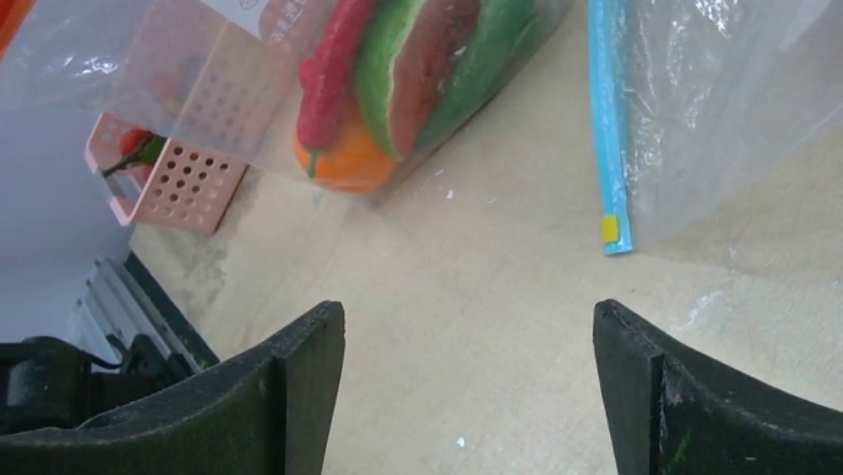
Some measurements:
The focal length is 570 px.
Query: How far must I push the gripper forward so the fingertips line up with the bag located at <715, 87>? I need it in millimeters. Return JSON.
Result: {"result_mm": 173}
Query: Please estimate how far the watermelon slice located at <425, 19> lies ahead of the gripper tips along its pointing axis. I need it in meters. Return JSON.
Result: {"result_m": 0.230}
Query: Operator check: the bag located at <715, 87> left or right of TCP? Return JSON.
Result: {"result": "right"}
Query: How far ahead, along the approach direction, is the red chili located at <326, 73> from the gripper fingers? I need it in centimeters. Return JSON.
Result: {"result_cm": 21.3}
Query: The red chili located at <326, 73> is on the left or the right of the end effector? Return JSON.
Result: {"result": "left"}
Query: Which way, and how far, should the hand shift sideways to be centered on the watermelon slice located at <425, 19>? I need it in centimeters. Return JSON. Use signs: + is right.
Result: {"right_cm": -2.6}
